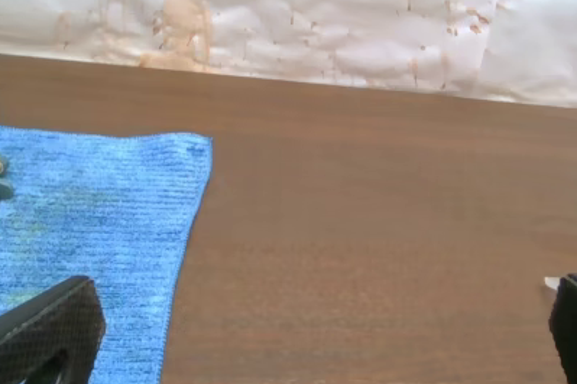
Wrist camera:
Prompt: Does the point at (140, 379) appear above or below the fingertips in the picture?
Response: Below.

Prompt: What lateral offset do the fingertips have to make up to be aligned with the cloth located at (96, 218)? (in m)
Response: Left 0.177 metres.

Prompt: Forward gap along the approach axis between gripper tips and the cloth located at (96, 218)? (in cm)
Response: 20.0 centimetres.

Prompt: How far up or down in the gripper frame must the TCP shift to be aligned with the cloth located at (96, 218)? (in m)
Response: Down 0.138 metres.

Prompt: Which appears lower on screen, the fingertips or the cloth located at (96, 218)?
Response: The fingertips.

